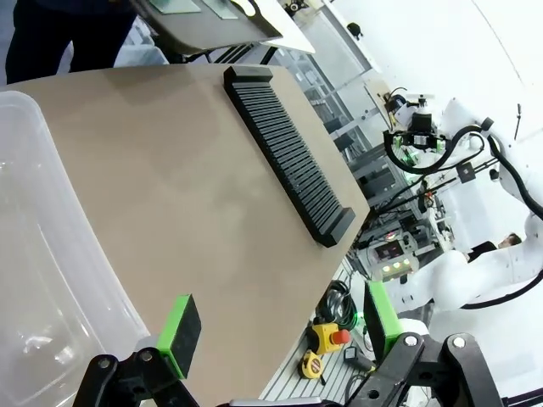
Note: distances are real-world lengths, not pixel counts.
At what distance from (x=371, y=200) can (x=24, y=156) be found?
260.6cm

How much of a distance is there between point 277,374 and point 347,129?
2.089 meters

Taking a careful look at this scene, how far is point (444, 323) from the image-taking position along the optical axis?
10.437ft

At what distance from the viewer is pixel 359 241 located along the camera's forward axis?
291.1cm

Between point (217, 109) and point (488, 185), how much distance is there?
11.395 ft

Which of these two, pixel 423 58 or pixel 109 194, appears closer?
pixel 109 194

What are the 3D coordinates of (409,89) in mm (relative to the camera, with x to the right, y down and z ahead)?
(1760, -1513, 3460)

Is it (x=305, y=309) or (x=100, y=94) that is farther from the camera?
(x=305, y=309)

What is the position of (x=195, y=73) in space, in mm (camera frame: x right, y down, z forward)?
(-169, -301, 629)

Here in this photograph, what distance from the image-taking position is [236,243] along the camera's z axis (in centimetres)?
52.5

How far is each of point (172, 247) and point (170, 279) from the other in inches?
1.90

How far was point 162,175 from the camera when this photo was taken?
1.518 ft

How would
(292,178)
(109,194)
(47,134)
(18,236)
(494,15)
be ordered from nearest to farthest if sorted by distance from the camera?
(47,134)
(18,236)
(109,194)
(292,178)
(494,15)

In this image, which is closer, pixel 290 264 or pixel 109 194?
pixel 109 194

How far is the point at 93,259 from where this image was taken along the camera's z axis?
25.4 centimetres

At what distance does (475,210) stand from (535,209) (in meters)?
2.007

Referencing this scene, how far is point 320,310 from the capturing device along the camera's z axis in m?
0.837

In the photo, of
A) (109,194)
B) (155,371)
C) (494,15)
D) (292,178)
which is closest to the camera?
(155,371)

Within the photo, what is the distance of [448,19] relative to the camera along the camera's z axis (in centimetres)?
286.5

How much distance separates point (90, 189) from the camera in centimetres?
36.1

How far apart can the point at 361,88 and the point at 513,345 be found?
3.411 metres

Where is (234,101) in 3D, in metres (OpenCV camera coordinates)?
(-0.086, -0.250, 0.688)

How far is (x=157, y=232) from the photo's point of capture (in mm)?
418
